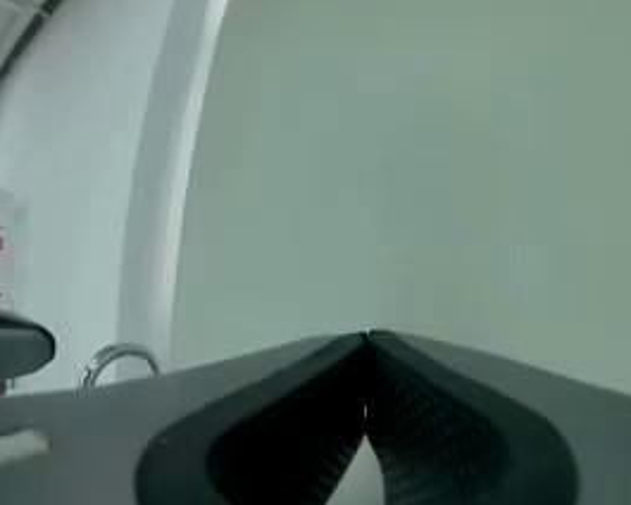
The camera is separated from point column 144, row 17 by 108.5 centimeters.
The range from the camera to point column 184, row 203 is 100.0 centimeters.
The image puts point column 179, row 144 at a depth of 101.1 centimeters.
